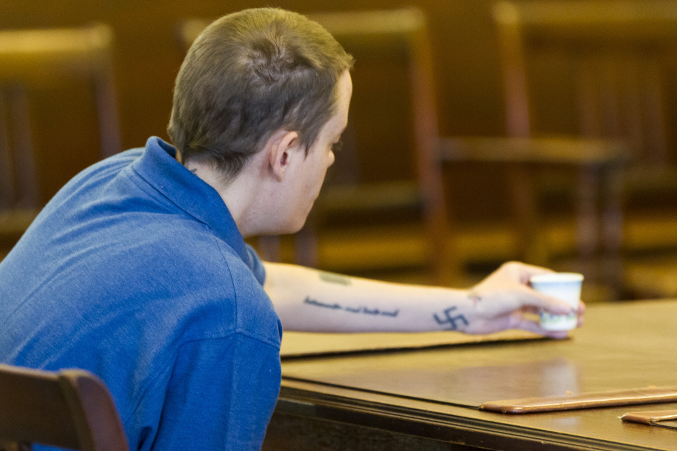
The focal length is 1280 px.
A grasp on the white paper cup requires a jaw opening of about 0.07 m.
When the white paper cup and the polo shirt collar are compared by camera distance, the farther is the white paper cup.
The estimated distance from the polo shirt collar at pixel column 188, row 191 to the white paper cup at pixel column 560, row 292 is 0.51 m.
